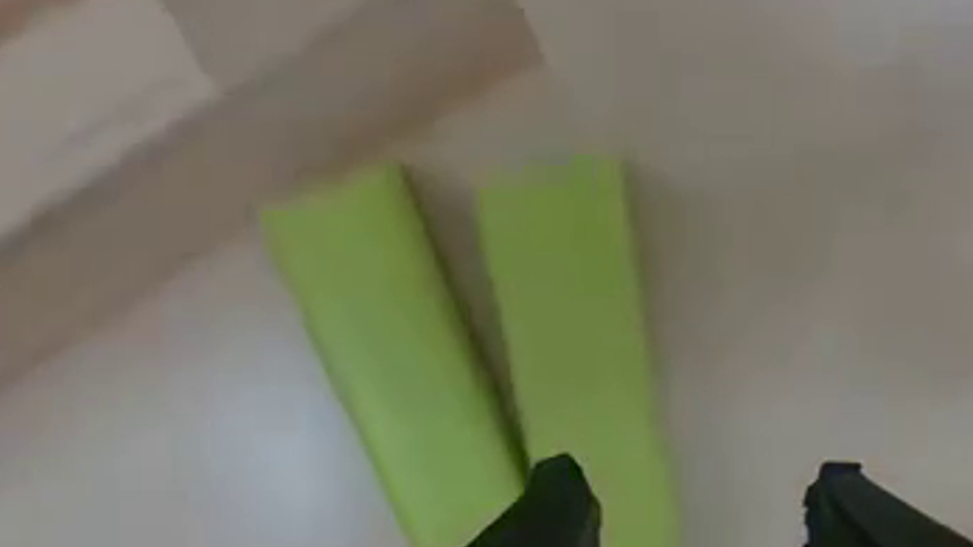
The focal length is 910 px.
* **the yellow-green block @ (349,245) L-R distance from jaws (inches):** left 2.2
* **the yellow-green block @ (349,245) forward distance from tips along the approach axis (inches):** 2.1
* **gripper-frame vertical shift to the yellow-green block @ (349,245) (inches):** up 0.7
